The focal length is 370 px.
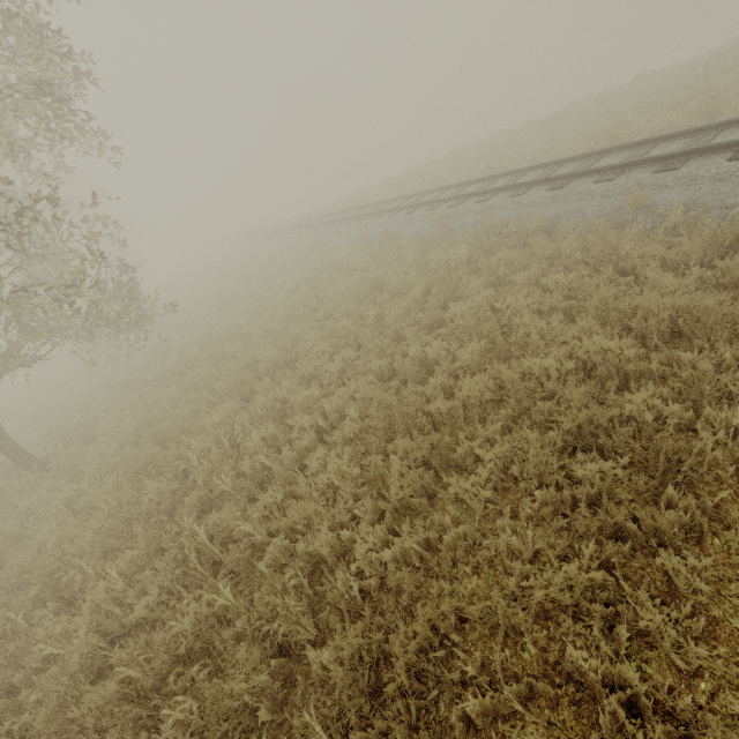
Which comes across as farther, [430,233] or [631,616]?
[430,233]

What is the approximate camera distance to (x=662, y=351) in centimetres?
482

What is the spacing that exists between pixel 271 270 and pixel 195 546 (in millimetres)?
15450

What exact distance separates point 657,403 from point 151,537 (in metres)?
6.87

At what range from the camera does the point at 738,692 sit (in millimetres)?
2432

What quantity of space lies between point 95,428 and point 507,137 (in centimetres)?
2374

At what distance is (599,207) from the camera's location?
318 inches

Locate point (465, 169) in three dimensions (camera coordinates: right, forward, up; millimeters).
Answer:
(4990, 19125, 10369)

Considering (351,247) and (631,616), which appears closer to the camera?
(631,616)

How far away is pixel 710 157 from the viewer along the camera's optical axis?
24.2 ft

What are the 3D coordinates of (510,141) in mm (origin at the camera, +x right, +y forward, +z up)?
(7327, 19141, 11813)

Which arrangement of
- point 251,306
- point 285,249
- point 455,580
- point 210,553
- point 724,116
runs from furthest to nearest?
point 285,249, point 251,306, point 724,116, point 210,553, point 455,580

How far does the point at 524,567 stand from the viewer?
337cm

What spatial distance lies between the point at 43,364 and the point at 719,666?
33.6 m

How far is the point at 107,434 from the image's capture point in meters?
9.49

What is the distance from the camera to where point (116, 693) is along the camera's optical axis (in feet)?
12.1

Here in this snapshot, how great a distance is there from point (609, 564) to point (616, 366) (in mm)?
2431

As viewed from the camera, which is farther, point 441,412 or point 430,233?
point 430,233

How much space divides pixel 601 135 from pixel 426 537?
15.2m

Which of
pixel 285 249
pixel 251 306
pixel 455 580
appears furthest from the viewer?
pixel 285 249

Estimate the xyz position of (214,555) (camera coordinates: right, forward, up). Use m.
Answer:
(-2.16, 5.14, -2.59)

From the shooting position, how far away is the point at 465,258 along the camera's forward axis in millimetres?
9055

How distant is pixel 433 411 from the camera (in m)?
5.29
